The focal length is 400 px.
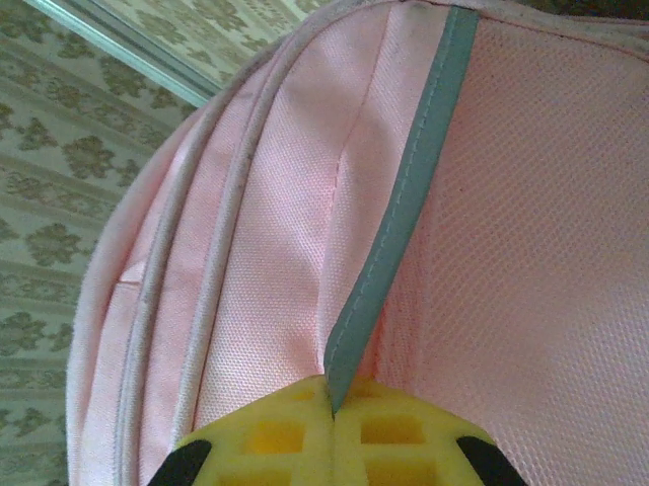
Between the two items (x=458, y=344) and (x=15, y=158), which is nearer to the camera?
(x=458, y=344)

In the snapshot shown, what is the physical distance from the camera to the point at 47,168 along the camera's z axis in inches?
22.07

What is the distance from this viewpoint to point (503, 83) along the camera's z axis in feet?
0.41

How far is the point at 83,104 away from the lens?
57.4 centimetres

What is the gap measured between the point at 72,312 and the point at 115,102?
33.9cm

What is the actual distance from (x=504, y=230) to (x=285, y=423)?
0.09m

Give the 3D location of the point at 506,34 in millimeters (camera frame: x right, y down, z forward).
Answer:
(58, -67, 127)

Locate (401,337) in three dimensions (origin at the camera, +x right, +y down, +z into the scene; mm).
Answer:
(21, 27, 112)

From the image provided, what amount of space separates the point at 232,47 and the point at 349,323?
1.748 ft

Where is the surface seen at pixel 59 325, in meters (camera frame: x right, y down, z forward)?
(-0.424, 0.131, 0.618)

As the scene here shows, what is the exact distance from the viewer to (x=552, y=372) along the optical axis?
0.12 m

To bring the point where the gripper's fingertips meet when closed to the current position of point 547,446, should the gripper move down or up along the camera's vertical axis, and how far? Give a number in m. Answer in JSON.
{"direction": "down", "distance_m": 0.022}

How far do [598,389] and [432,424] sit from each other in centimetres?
7.9

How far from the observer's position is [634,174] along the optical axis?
0.12 m

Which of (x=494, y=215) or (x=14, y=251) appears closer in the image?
(x=494, y=215)

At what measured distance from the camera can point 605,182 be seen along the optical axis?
124 millimetres

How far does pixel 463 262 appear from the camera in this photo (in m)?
0.12

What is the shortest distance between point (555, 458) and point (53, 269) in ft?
2.24

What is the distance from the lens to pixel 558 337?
0.12 metres

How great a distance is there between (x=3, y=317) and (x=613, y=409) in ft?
2.34

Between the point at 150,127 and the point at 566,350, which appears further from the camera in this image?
the point at 150,127

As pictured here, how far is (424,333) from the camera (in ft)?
0.38

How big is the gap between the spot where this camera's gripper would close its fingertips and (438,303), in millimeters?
42

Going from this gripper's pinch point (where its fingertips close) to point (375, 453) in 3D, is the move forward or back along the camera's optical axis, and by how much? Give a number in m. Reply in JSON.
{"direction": "back", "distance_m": 0.034}

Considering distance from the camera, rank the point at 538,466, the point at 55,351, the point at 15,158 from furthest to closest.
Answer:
the point at 55,351, the point at 15,158, the point at 538,466

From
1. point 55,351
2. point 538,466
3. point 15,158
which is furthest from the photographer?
point 55,351

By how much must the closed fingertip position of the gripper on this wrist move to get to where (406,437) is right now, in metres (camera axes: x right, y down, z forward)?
(0.013, 0.000, -0.022)
